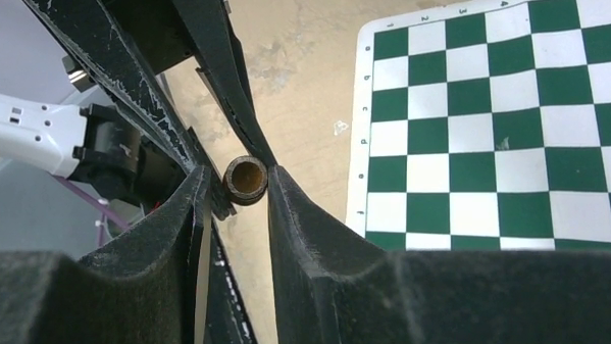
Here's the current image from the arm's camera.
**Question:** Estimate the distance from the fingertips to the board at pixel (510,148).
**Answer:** about 32.2cm

